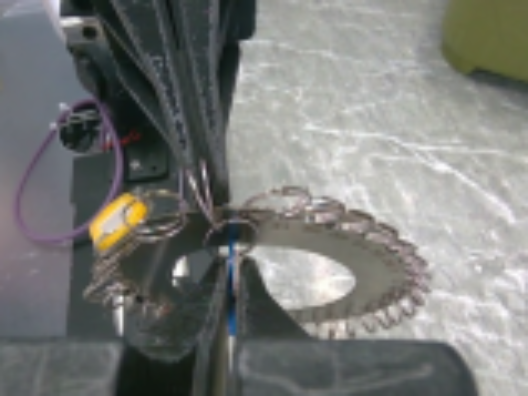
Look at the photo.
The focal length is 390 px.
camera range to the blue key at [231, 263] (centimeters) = 13.4
